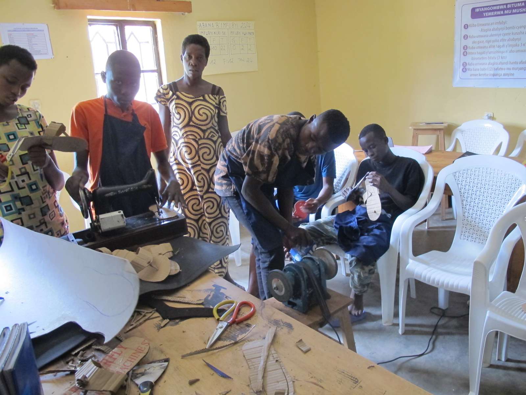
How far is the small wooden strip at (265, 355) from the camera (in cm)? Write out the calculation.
Edge pixels: (272, 326), (256, 392)
Actual span ≈ 16.4 cm
Apparent span = √((272 − 256)² + (392 − 326)²) = 68 px
Focal length ≈ 410 px
Depth = focal length × actual span ÷ apparent span = 410 × 16.4 ÷ 68 = 98.9 cm
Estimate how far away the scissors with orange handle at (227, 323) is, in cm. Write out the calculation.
Edge pixels: (206, 346), (255, 309)
Actual span ≈ 17.7 cm
Apparent span = √((255 − 206)² + (346 − 309)²) = 61 px
Depth = focal length × actual span ÷ apparent span = 410 × 17.7 ÷ 61 = 119.0 cm
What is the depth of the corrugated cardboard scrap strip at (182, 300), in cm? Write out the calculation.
Edge pixels: (156, 298), (203, 302)
Actual span ≈ 14.7 cm
Apparent span = √((203 − 156)² + (302 − 298)²) = 47 px
Depth = focal length × actual span ÷ apparent span = 410 × 14.7 ÷ 47 = 128.2 cm
